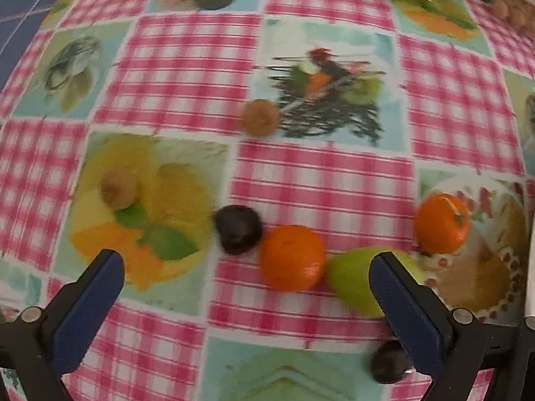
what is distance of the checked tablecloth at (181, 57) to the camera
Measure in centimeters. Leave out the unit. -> 23.0
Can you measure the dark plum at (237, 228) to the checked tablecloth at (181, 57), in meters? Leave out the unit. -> 0.152
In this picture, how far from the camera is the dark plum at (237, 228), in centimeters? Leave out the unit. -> 15.6
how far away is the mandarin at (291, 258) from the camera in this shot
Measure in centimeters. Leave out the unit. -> 14.0
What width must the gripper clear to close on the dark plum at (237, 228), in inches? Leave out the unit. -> 1.0
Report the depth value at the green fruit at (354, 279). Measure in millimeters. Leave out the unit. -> 133
